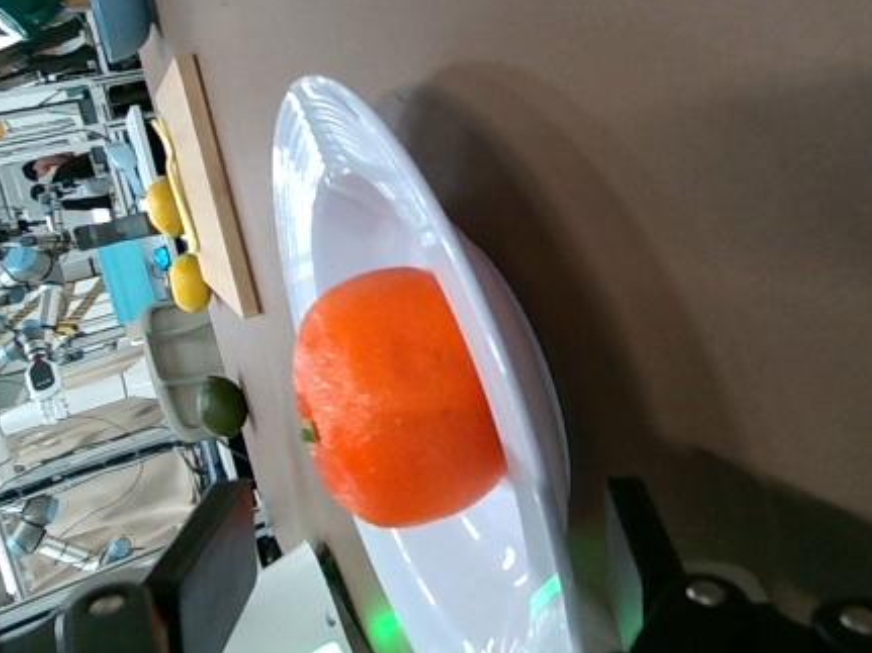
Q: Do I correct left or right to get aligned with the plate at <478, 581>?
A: Right
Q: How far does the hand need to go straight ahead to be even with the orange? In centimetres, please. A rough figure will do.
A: 3 cm
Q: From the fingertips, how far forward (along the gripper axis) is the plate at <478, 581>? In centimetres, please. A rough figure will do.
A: 9 cm
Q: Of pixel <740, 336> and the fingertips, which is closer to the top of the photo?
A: Pixel <740, 336>
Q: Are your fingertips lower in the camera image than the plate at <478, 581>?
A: No
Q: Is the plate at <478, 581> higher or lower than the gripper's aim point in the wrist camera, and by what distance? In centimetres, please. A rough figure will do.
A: Down by 7 cm
